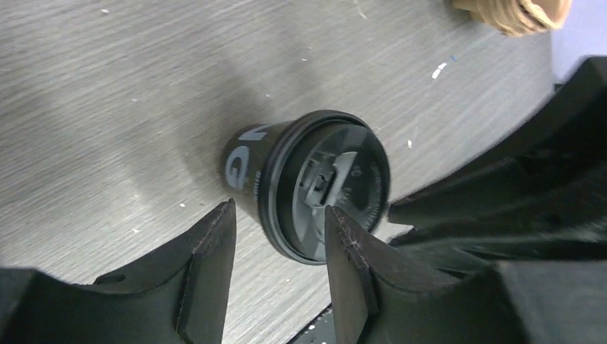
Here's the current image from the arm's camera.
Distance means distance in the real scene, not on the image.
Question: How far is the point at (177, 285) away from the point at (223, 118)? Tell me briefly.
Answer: I'd say 20.6 cm.

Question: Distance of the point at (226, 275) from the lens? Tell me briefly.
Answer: Roughly 12.0 cm from the viewpoint.

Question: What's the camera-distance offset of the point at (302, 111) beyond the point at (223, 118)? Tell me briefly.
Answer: The point at (302, 111) is 4.2 cm farther back.

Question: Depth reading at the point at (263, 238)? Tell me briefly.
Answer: It's roughly 30.4 cm from the lens.

